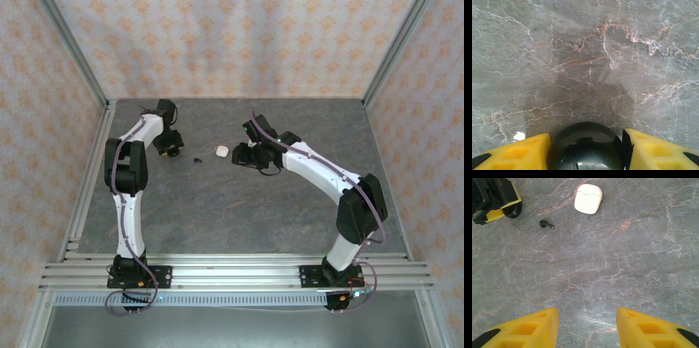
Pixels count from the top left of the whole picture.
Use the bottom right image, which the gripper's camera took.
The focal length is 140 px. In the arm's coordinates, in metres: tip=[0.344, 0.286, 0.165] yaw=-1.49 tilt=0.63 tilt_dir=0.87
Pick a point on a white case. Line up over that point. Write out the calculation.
White case: at (588, 198)
Going straight down, the gripper lands at: (628, 281)
Error right in the picture: about -0.059 m
Error up in the picture: about 0.134 m
Picture right, in the arm's axes = (cos(yaw), sin(yaw)) = (cos(-1.49), sin(-1.49)) = (0.081, -0.997)
Picture up, in the arm's axes = (-sin(yaw), cos(yaw)) = (0.997, 0.081)
Move = error right * picture right + error up * picture up = -0.059 * (0.081, -0.997) + 0.134 * (0.997, 0.081) = (0.129, 0.070) m
New position = tip + move = (0.344, 0.286) + (0.129, 0.070) = (0.473, 0.356) m
Length of the move = sqrt(0.129^2 + 0.070^2) = 0.147 m
Already lined up (within 0.02 m)? 0.147 >= 0.02, so no
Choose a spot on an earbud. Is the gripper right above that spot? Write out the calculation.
Earbud: at (545, 224)
Going straight down, the gripper lands at: (628, 281)
Error right in the picture: about -0.162 m
Error up in the picture: about 0.106 m
Picture right, in the arm's axes = (cos(yaw), sin(yaw)) = (cos(-1.49), sin(-1.49)) = (0.081, -0.997)
Picture up, in the arm's axes = (-sin(yaw), cos(yaw)) = (0.997, 0.081)
Move = error right * picture right + error up * picture up = -0.162 * (0.081, -0.997) + 0.106 * (0.997, 0.081) = (0.093, 0.170) m
New position = tip + move = (0.344, 0.286) + (0.093, 0.170) = (0.437, 0.456) m
Length of the move = sqrt(0.093^2 + 0.170^2) = 0.194 m
Lined up (within 0.02 m)? 0.194 >= 0.02, so no
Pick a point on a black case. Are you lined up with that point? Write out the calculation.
Black case: at (512, 210)
Going straight down, the gripper lands at: (628, 281)
Error right in the picture: about -0.247 m
Error up in the picture: about 0.144 m
Picture right, in the arm's axes = (cos(yaw), sin(yaw)) = (cos(-1.49), sin(-1.49)) = (0.081, -0.997)
Picture up, in the arm's axes = (-sin(yaw), cos(yaw)) = (0.997, 0.081)
Move = error right * picture right + error up * picture up = -0.247 * (0.081, -0.997) + 0.144 * (0.997, 0.081) = (0.124, 0.258) m
New position = tip + move = (0.344, 0.286) + (0.124, 0.258) = (0.468, 0.544) m
Length of the move = sqrt(0.124^2 + 0.258^2) = 0.286 m
Lined up (within 0.02 m)? 0.286 >= 0.02, so no
